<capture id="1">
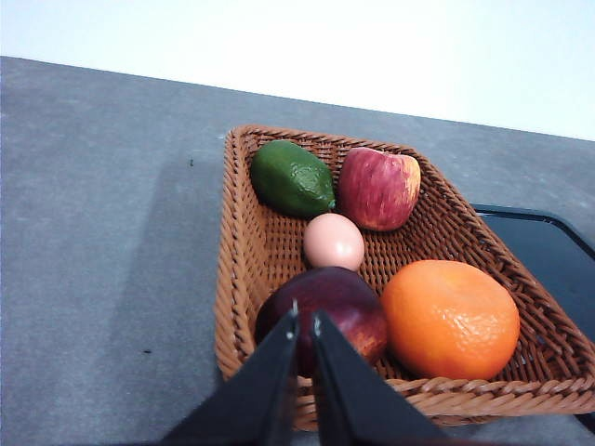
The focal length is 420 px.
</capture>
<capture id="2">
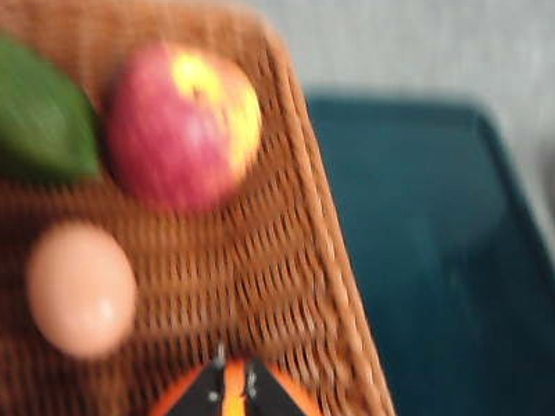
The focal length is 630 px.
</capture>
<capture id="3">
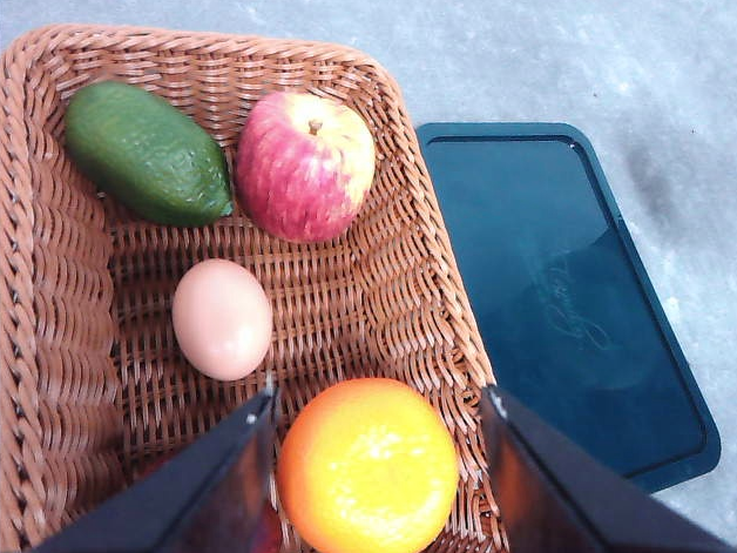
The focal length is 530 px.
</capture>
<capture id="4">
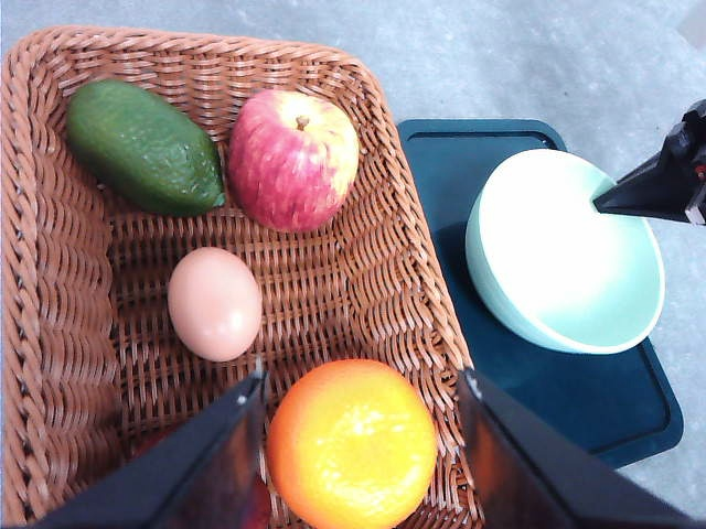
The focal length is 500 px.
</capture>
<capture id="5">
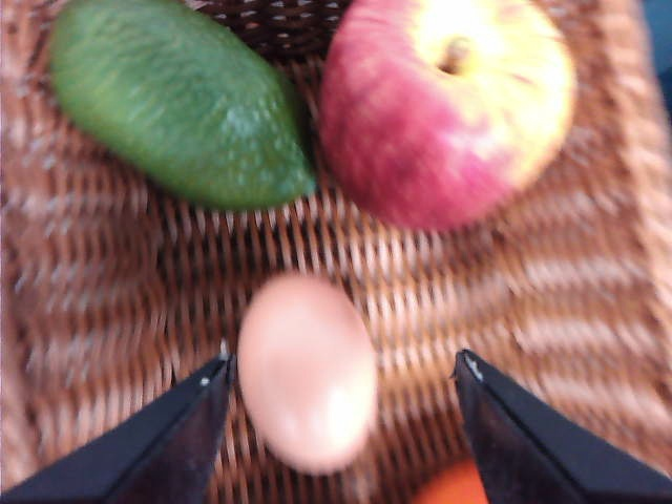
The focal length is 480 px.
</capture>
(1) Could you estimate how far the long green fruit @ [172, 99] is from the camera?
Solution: 0.128 m
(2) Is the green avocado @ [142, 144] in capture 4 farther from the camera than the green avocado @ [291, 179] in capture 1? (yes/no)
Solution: no
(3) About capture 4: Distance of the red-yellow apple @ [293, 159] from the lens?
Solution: 0.250 m
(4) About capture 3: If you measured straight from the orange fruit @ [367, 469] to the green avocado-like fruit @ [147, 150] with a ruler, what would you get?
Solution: 0.172 m
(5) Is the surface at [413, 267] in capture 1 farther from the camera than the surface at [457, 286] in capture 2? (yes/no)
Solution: no
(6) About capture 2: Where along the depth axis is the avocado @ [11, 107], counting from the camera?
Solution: 0.259 m
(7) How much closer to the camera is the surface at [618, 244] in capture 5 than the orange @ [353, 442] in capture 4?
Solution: 0.065 m
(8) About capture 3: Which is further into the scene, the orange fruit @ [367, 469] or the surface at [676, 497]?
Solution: the surface at [676, 497]
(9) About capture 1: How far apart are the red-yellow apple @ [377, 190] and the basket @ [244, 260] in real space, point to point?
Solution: 0.151 m
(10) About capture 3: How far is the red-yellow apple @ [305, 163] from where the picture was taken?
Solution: 0.252 m
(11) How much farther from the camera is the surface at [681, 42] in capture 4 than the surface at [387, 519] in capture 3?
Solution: 0.386 m
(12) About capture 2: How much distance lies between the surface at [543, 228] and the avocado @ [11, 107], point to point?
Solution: 0.353 m
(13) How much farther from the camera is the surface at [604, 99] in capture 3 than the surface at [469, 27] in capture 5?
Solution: 0.352 m
